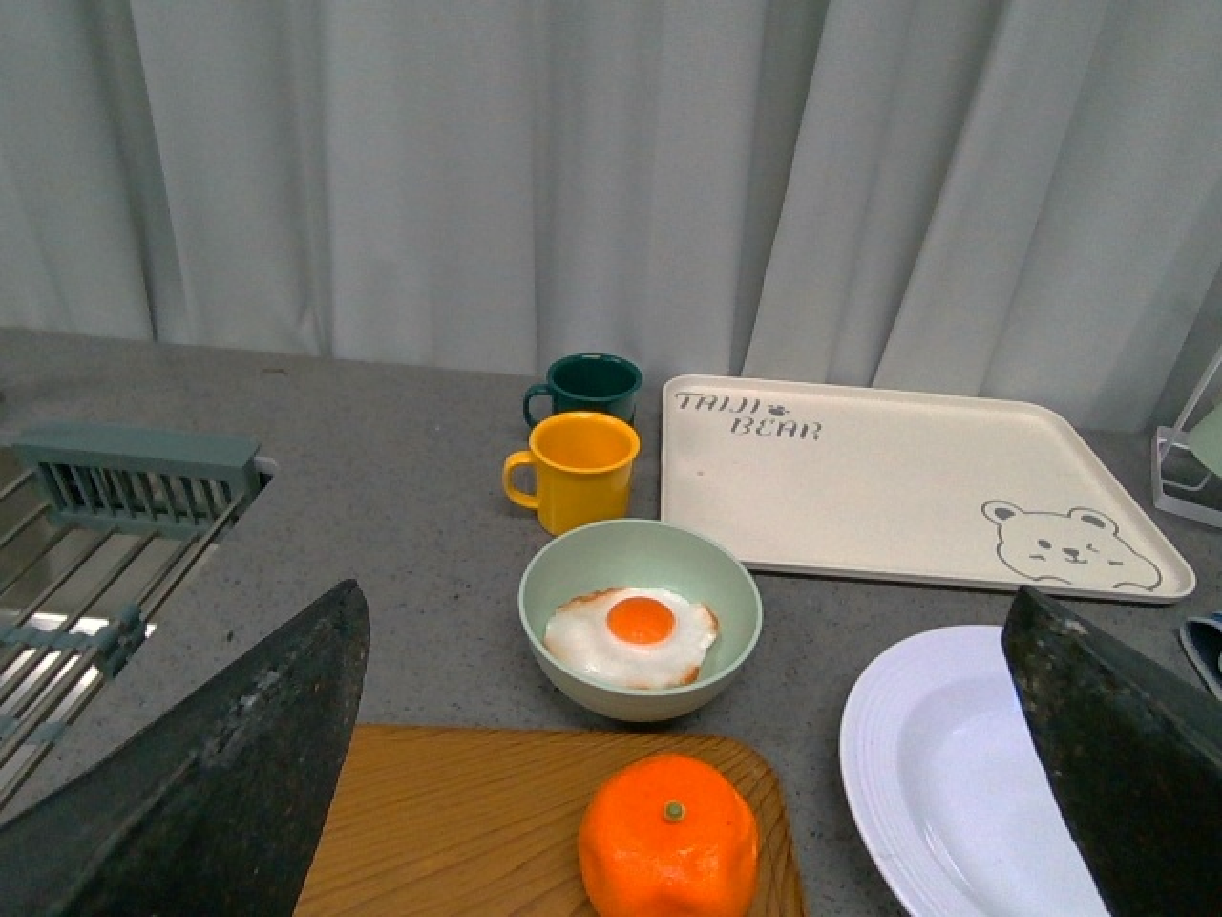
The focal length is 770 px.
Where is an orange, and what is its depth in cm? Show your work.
Location: (669, 835)
Opposite edges: (579, 834), (757, 834)
Size in pixels = 757 - 579 = 178 px
Actual size ~ 7.2 cm
Distance = focal length * actual size / size in pixels = 770 * 7.2 / 178 = 31.1 cm
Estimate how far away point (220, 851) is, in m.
0.069
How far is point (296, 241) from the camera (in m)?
0.721
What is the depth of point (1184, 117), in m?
0.574
